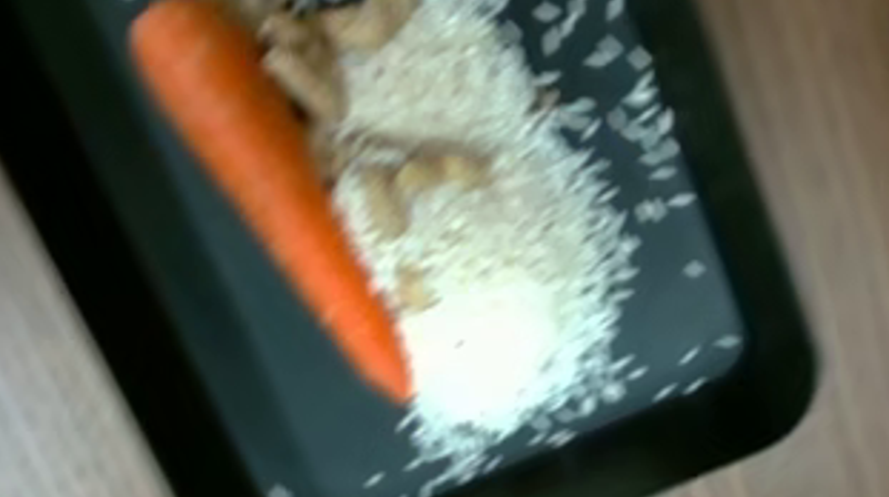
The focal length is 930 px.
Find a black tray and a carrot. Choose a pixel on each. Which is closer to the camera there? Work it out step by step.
Black tray: pixel (244, 392), depth ≈ 29.6 cm
Carrot: pixel (232, 115), depth ≈ 25.3 cm
Depths: 25.3 < 29.6
Closer: carrot
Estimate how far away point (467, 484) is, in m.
0.31
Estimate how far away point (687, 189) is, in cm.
29.4
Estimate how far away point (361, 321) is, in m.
0.28
